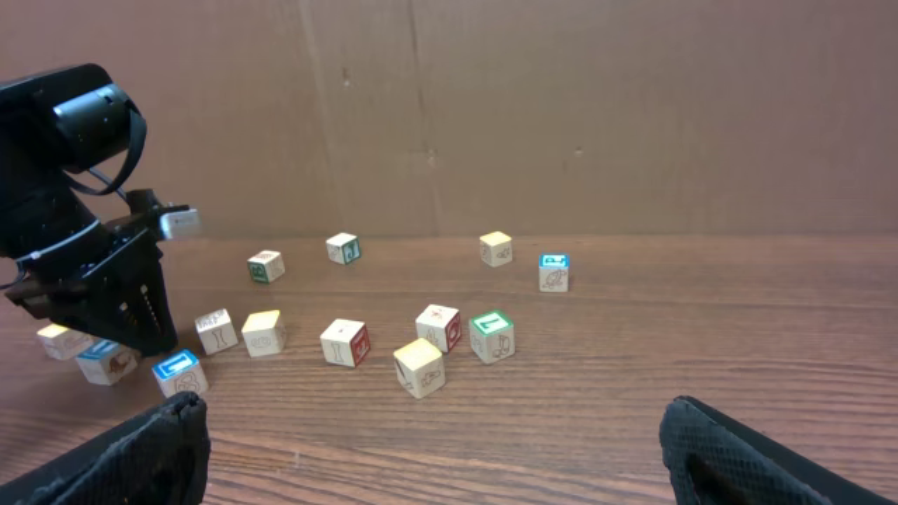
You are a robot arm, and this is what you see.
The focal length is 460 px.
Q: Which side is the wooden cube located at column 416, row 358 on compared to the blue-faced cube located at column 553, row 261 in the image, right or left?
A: left
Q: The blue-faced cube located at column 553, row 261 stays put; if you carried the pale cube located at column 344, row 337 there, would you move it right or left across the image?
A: right
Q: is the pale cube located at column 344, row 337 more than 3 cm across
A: yes
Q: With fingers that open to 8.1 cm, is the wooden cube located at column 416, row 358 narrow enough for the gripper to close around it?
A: yes
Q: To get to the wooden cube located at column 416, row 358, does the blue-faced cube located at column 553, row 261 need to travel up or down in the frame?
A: down
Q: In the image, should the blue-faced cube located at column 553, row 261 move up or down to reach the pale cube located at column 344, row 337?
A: down
